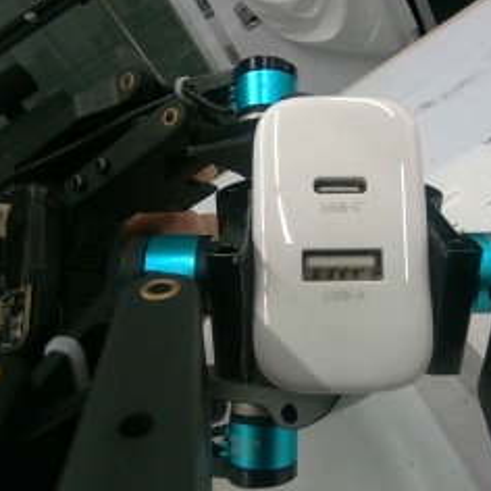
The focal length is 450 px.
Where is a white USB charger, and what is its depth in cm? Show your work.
Position in the image: (338, 304)
Endpoints: (338, 96), (344, 391)
Span in the image = √((344 − 338)² + (391 − 96)²) = 295 px
Real span ≈ 5.5 cm
Distance = focal length × real span ÷ span in the image = 450 × 5.5 ÷ 295 = 8.4 cm
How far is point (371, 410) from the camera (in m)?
0.201
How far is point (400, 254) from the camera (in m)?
0.084
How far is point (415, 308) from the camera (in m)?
0.083
